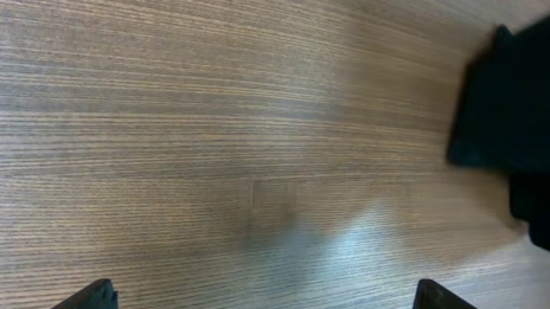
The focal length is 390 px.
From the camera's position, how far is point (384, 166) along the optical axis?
349mm

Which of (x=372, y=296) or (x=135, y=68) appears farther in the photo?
(x=372, y=296)

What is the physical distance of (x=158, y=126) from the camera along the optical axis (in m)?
0.244

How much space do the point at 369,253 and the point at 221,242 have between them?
14.3 cm

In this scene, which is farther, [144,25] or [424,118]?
[424,118]

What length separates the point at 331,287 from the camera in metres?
0.313

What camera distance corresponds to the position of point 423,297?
3.51 inches

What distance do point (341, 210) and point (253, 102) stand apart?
11.8 cm

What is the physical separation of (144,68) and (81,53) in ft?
0.119

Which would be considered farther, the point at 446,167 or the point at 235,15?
the point at 446,167

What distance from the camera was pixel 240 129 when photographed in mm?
274

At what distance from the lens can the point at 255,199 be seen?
10.99 inches

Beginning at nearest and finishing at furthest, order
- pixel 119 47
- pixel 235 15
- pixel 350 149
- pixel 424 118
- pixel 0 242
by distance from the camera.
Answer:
pixel 0 242
pixel 119 47
pixel 235 15
pixel 350 149
pixel 424 118

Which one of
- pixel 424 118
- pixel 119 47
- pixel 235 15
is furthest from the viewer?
pixel 424 118

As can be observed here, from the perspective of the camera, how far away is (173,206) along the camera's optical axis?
0.812 ft

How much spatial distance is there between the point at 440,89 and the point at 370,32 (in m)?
0.106

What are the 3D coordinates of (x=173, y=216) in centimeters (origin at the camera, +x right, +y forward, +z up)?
(-6.6, 24.7, -4.0)

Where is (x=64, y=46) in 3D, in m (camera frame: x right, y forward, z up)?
(-0.120, 0.217, 0.062)

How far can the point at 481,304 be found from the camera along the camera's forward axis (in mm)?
424

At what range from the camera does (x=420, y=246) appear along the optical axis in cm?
37.2

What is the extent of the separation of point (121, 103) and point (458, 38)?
1.156 ft

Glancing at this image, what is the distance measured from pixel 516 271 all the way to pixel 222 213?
398 mm

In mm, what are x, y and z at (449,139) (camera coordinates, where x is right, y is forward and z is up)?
(181, 401, 16)
